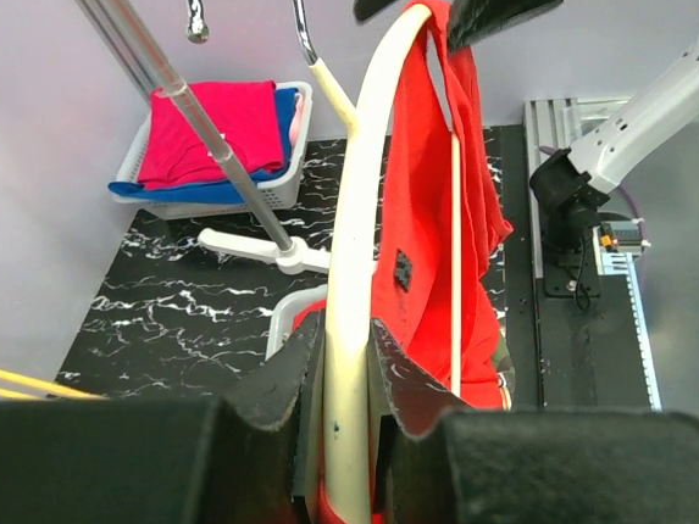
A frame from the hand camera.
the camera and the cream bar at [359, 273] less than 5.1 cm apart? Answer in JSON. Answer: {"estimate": false}
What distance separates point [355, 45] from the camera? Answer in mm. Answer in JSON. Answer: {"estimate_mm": 834}
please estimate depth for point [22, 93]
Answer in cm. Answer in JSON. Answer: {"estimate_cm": 71.9}
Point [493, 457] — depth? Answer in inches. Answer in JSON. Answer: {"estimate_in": 1.4}
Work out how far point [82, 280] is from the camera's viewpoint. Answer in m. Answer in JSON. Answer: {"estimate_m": 0.831}
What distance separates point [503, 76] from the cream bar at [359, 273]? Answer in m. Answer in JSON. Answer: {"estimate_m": 0.837}
